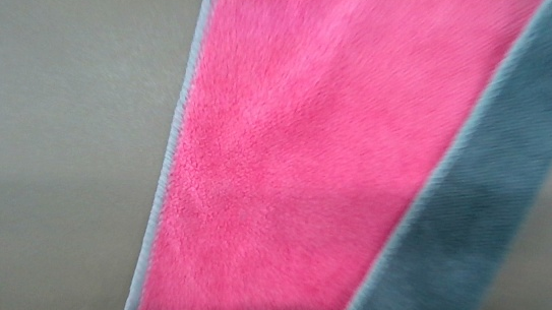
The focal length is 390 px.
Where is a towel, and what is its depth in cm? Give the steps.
Pixel: (325, 164)
Edge pixels: (178, 106), (526, 209)
Span in pixels = √((526 − 178)² + (209 − 106)²) = 363 px
Real span ≈ 18.2 cm
Depth = focal length × real span ÷ span in pixels = 390 × 18.2 ÷ 363 = 19.6 cm
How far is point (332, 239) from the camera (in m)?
0.204
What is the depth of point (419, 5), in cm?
18.7
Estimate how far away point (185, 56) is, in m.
0.191
